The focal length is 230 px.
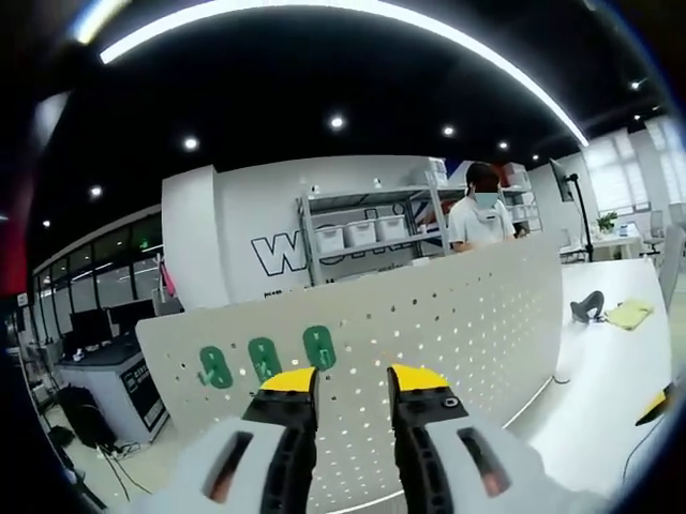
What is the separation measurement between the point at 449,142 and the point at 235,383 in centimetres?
408.0

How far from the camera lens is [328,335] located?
0.20m

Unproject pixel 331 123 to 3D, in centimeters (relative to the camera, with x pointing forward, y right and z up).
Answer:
(220.7, -19.6, 156.4)

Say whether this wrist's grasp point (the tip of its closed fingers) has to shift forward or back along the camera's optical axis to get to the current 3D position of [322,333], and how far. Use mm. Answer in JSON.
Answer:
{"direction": "forward", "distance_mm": 74}

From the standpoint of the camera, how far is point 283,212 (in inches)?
102.23

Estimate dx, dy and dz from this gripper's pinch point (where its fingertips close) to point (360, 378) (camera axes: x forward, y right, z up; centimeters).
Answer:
(8.2, 1.4, -6.6)

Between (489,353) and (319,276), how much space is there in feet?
6.31

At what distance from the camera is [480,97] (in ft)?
6.84

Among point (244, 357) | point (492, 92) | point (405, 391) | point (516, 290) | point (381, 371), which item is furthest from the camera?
point (492, 92)

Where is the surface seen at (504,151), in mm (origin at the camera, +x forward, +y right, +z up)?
(3480, 3237, 2313)

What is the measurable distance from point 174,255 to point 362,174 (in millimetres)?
2584

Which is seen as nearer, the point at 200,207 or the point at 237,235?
the point at 200,207

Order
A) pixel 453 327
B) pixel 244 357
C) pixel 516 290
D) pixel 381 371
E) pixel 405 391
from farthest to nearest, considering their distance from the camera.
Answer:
1. pixel 516 290
2. pixel 453 327
3. pixel 381 371
4. pixel 244 357
5. pixel 405 391

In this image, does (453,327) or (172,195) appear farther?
(172,195)

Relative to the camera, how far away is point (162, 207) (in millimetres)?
1905

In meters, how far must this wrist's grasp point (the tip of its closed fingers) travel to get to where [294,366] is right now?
0.09

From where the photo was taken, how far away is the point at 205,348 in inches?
6.59

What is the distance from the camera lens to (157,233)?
2350 millimetres

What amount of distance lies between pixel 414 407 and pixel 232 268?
2698mm

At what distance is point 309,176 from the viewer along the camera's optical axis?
8.941ft

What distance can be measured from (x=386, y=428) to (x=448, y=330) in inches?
5.49

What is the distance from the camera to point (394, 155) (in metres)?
3.12

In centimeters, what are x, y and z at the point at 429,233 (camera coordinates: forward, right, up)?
(252.0, 93.7, 33.2)

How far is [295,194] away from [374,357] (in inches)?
106.54

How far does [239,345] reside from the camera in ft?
0.58

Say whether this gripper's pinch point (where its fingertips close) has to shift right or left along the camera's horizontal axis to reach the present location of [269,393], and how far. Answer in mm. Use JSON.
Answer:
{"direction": "left", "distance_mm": 30}

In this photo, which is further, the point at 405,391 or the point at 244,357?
the point at 244,357
